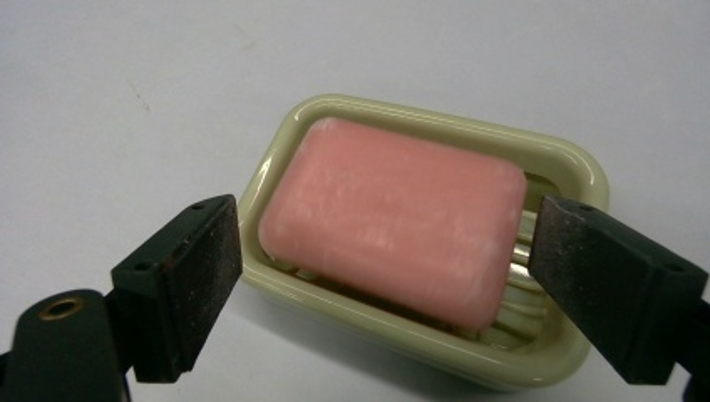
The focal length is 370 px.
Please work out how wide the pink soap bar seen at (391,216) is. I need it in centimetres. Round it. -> 5 cm.
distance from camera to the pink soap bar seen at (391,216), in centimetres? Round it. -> 11 cm.
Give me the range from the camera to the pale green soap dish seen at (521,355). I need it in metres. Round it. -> 0.10 m.
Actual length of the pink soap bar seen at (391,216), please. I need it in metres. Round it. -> 0.08 m.
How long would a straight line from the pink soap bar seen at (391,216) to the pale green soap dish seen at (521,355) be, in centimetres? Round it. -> 5 cm.
